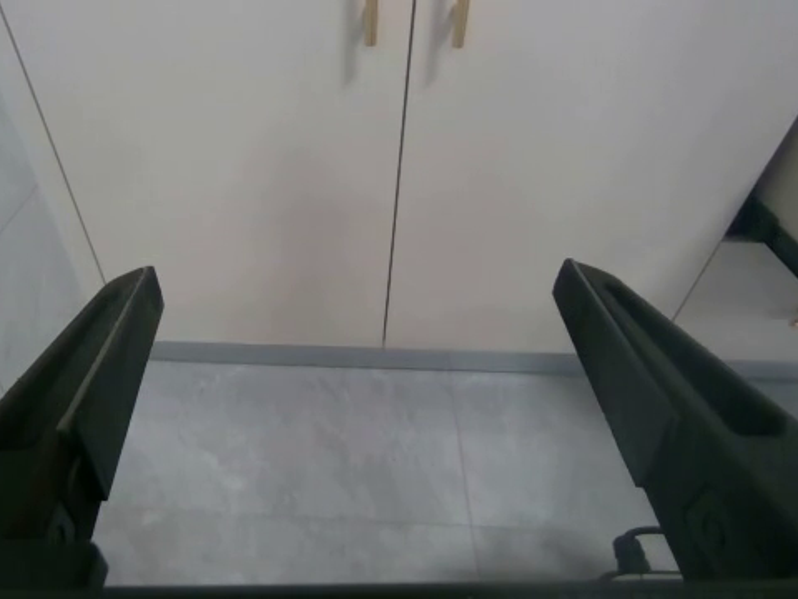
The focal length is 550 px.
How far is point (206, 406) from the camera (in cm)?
93.2
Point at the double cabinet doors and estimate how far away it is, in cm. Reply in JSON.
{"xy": [388, 167], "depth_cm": 62.9}
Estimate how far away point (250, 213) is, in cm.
68.5
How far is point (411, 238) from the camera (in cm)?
69.9
